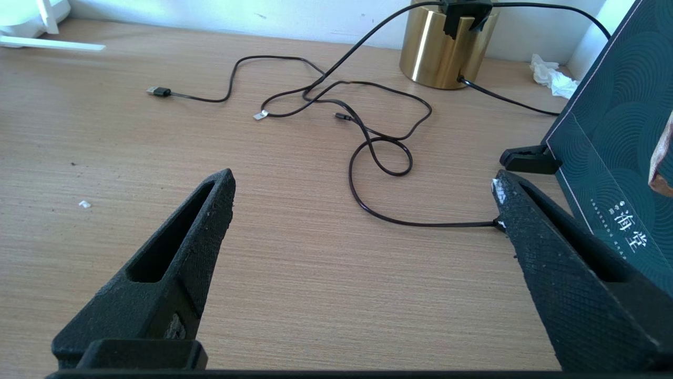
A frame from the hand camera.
[INFO] closer: the spot at 225,145 or the spot at 58,243: The spot at 58,243.
[INFO] the dark box located at 615,132 range from camera: 32.2 cm.
[INFO] spatial distance the spot at 225,145 to the dark box located at 615,132: 40.4 cm.
[INFO] the spot at 529,136 → the spot at 44,271 length: 54.5 cm.
